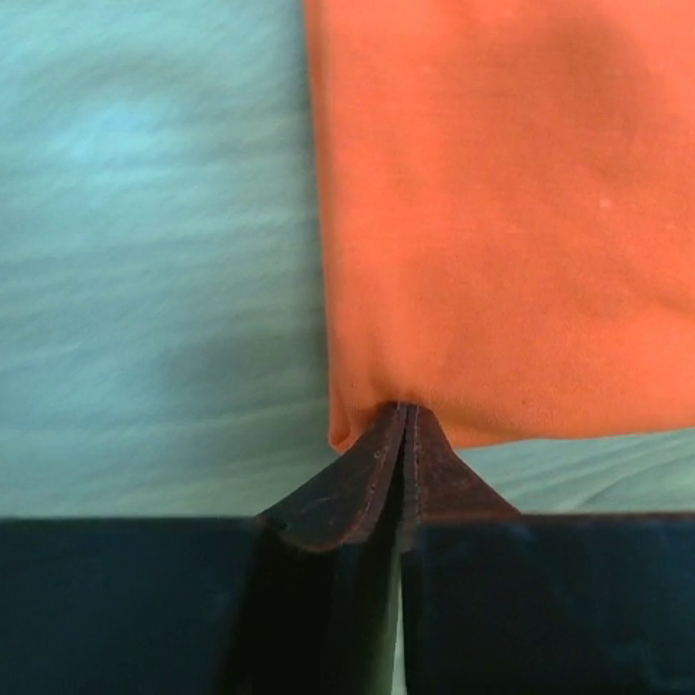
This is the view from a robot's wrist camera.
How far is the orange cloth at (600, 217) from my fingertips (millimetres)?
roughly 73 millimetres

